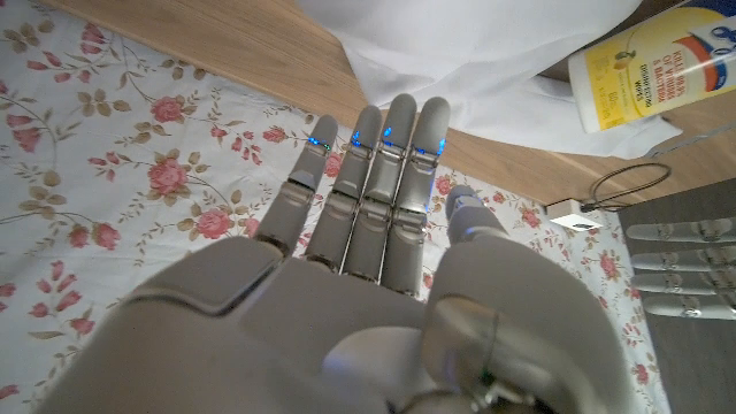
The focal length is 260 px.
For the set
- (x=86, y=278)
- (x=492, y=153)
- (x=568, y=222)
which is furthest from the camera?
(x=568, y=222)

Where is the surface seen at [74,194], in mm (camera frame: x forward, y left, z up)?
(390, 455, 30)

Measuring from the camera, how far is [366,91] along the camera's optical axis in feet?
1.385

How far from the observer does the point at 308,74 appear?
1.518ft

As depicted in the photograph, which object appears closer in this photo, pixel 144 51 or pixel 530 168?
pixel 144 51

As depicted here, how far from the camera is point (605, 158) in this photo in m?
0.559

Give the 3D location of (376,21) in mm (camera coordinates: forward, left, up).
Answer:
(343, -6, 241)

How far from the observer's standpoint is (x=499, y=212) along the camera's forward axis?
2.310ft

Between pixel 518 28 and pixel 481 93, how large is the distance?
12.2 cm

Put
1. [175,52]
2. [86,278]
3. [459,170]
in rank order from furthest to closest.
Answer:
[459,170]
[175,52]
[86,278]

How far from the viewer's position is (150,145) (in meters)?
0.442

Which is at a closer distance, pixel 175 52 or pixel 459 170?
pixel 175 52

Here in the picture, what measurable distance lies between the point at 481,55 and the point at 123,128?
1.917ft

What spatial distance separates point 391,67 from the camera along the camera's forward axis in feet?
1.225

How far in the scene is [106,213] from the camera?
0.398 meters

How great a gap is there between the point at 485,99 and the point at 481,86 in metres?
0.034

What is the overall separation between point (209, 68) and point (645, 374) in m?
1.296

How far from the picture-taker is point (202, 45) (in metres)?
0.436

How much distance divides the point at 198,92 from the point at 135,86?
0.095 metres

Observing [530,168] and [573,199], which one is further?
[573,199]

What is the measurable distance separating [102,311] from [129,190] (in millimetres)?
172

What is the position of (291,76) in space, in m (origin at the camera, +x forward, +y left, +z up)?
(0.472, 0.150, 0.238)

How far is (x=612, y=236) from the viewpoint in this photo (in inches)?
34.19
